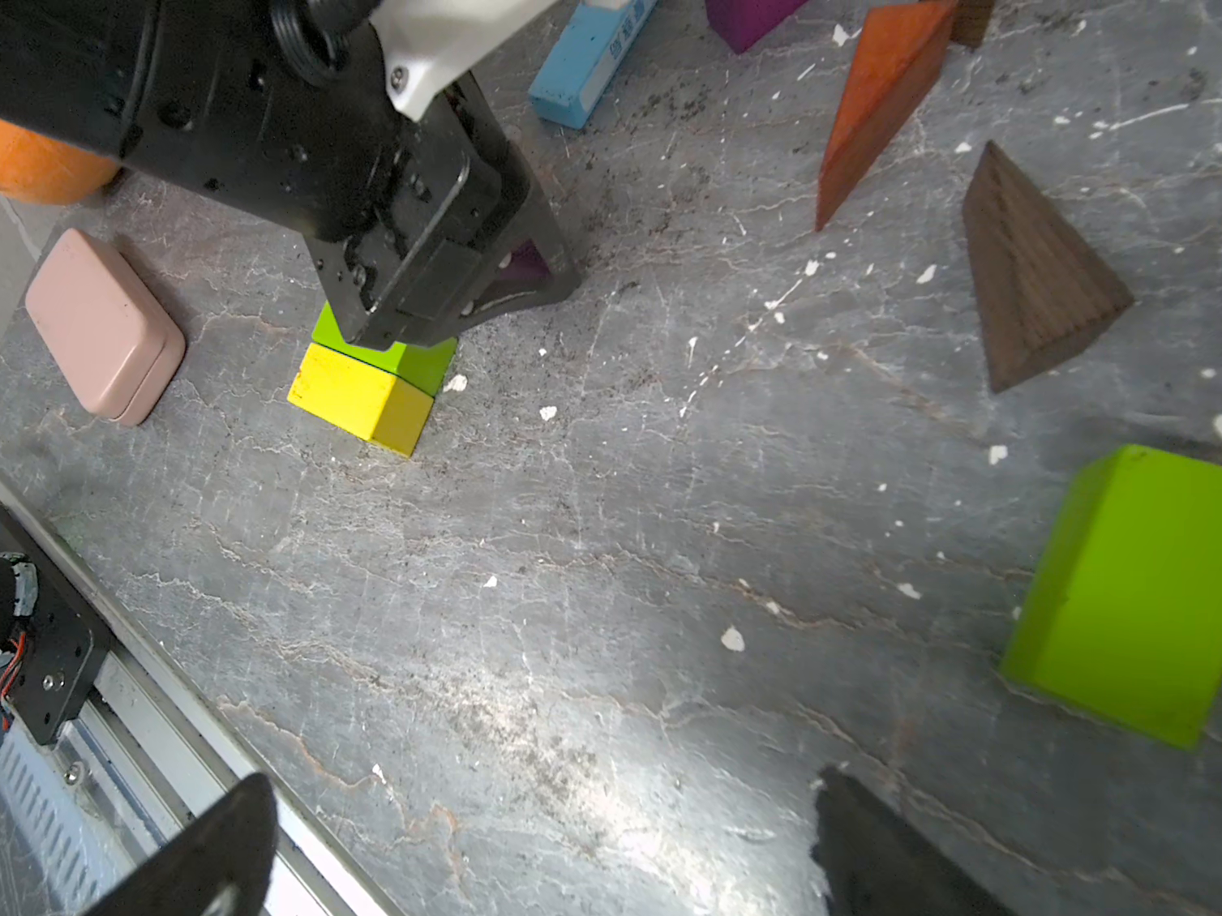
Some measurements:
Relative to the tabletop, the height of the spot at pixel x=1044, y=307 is three centimetres.
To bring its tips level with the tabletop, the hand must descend eleven centimetres.
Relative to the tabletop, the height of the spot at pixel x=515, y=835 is zero centimetres.
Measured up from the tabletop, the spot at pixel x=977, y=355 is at zero centimetres.
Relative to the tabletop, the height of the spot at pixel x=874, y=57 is three centimetres.
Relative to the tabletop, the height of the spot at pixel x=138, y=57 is sixteen centimetres.
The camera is twenty centimetres above the tabletop.
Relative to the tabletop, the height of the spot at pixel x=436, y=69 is twelve centimetres.
